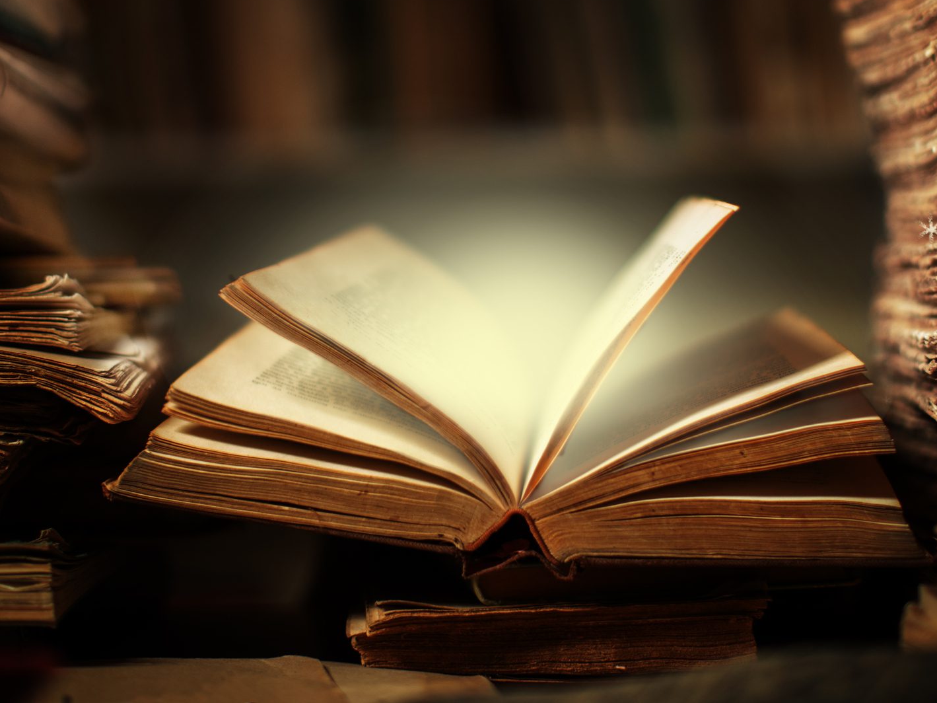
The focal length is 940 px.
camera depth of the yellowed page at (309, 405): 34.1 centimetres
